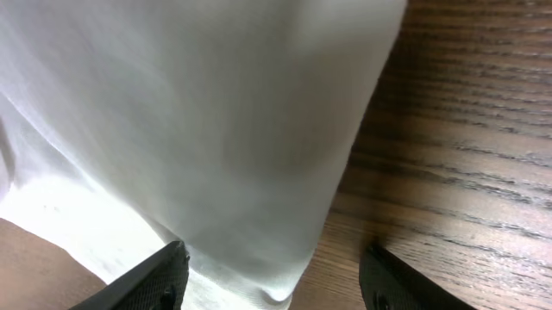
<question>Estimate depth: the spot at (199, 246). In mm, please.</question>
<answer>Approx. 120 mm</answer>
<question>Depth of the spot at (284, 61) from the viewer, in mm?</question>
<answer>Approx. 74 mm</answer>
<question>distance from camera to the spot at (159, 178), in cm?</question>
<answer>Approx. 11.1 cm</answer>
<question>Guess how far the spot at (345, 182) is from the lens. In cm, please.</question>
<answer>Approx. 8.8 cm</answer>
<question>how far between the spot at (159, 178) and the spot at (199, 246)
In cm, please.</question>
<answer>Approx. 3.4 cm</answer>
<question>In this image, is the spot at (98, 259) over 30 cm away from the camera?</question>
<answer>No</answer>
